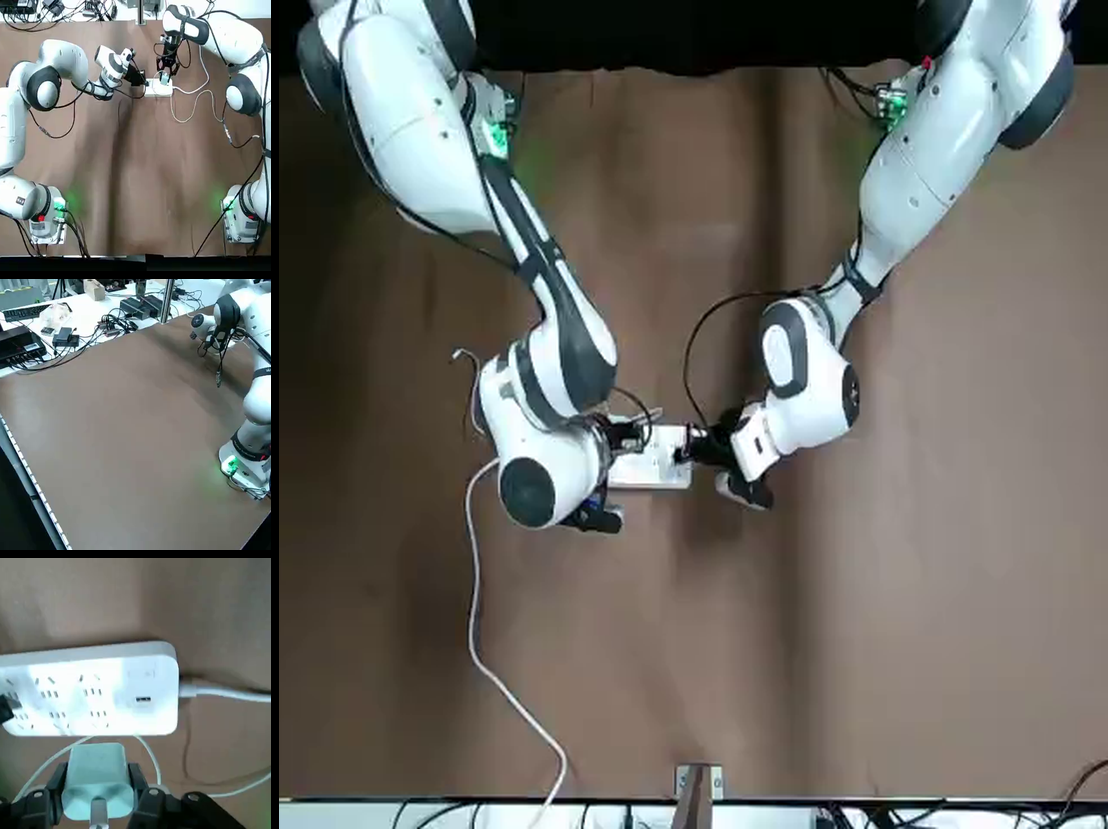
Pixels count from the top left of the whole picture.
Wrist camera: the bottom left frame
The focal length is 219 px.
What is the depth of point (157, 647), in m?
0.18
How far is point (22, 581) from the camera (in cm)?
17.0
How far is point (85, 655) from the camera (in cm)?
18.3
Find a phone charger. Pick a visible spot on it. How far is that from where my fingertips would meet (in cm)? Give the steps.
Where the fingertips would meet: at (100, 770), depth: about 15.6 cm
Phone charger: at (96, 781), depth: about 12.9 cm
Forward = object depth - fingertip depth = 12.9 - 15.6 = -2.7 cm
Right of the fingertips: about -0.1 cm
Down from the fingertips: about -0.3 cm
Total distance = sqrt(forward^2 + right^2 + down^2) = sqrt((-2.7)^2 + (-0.1)^2 + (-0.3)^2) = 2.7 cm
